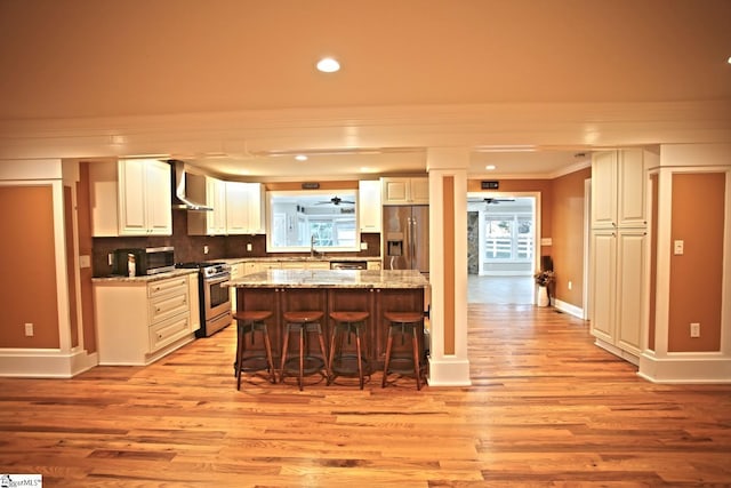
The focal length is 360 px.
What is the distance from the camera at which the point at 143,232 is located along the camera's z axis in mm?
4008

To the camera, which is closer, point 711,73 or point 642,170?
point 711,73

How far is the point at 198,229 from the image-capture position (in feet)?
17.4

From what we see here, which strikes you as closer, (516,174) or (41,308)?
(41,308)

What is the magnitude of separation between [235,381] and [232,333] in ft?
5.68

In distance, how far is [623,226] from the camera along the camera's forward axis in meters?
3.65

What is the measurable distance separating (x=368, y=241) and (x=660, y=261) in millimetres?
4221

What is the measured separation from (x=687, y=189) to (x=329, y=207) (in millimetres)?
5954

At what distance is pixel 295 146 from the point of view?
3189 mm

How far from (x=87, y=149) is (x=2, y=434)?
7.70ft

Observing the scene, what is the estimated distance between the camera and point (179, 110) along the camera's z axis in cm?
310

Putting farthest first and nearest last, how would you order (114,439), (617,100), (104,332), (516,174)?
(516,174)
(104,332)
(617,100)
(114,439)

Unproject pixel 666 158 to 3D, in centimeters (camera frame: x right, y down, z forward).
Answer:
(257, -73, 307)

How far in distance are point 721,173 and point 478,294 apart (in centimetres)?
512

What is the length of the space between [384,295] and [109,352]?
292 cm

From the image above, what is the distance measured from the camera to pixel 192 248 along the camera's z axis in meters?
5.53

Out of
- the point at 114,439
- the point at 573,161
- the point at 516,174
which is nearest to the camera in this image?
the point at 114,439

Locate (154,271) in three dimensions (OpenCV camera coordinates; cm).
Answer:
(-236, 31, 403)

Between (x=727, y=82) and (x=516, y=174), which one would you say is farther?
(x=516, y=174)

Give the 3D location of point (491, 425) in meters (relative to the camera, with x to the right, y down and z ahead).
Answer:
(0.87, 1.26, 2.49)

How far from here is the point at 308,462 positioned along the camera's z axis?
2.11 m

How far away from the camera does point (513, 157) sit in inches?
196

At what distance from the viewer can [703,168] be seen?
10.0 feet
